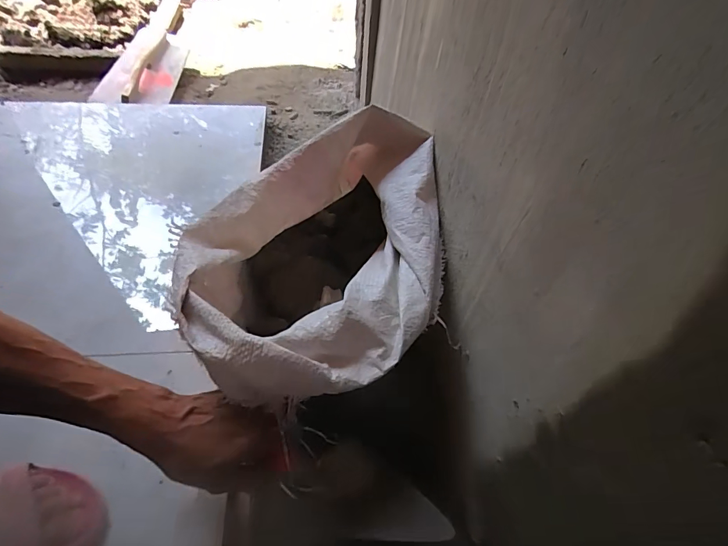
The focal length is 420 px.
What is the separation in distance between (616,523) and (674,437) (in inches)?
2.86

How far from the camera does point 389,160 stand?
1.989 feet

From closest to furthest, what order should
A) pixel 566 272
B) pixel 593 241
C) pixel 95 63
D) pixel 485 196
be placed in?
pixel 593 241 → pixel 566 272 → pixel 485 196 → pixel 95 63

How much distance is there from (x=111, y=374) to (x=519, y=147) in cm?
37.5

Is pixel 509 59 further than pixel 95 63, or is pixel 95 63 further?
pixel 95 63

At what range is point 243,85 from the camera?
3.666 ft

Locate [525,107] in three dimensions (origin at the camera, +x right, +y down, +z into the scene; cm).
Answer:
(11.9, -12.2, 31.1)

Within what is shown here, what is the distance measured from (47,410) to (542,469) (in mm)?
376

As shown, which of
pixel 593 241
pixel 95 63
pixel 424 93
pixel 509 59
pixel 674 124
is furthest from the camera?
pixel 95 63

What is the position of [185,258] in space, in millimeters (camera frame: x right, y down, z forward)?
(-172, -14, 408)

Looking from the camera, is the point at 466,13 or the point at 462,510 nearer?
the point at 466,13

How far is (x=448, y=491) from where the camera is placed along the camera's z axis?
486mm

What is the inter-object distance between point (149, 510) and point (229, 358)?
243mm

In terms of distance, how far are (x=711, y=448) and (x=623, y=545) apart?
0.288 feet

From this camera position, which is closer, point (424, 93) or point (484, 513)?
point (484, 513)

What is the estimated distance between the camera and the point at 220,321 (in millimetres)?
361

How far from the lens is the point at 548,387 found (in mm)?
295

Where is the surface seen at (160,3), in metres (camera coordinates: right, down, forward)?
(-0.641, -0.852, 1.333)

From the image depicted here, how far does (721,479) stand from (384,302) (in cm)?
28.0

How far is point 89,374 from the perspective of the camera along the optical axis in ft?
1.115

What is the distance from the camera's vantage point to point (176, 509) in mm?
459

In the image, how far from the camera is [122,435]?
0.339m

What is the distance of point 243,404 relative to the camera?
38.5 centimetres
